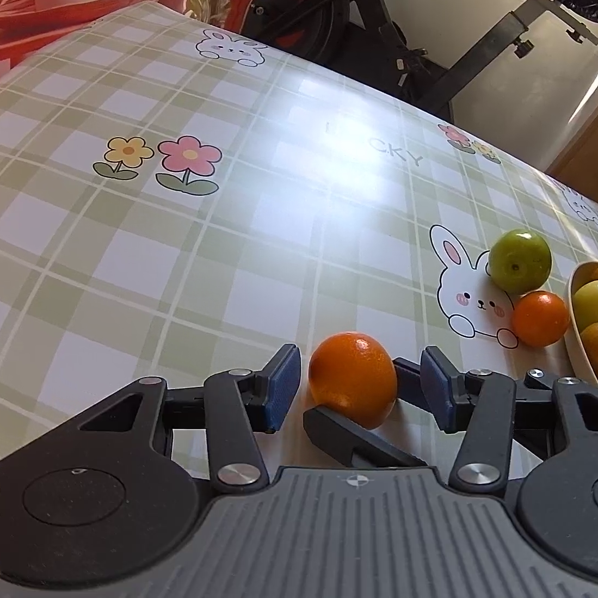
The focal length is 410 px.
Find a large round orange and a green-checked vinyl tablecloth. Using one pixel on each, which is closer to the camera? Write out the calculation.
Large round orange: at (352, 375), depth ≈ 13.6 cm
Green-checked vinyl tablecloth: at (192, 272), depth ≈ 17.7 cm
Comparison: 13.6 < 17.7
Closer: large round orange
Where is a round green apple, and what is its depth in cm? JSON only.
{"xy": [519, 260], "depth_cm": 24.5}
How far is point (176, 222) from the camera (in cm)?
19.0
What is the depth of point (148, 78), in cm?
25.7
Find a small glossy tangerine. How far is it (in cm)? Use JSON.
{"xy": [540, 318], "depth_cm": 22.6}
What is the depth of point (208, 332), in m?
0.162
